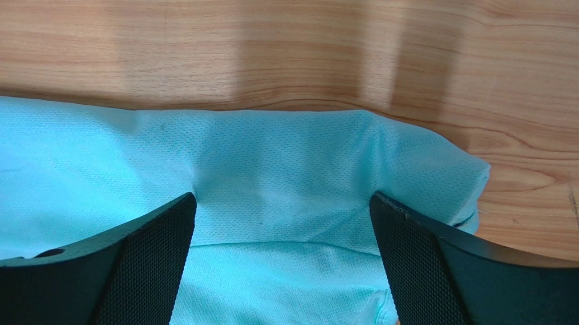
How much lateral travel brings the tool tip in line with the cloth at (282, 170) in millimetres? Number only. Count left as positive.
1
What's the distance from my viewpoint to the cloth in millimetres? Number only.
137
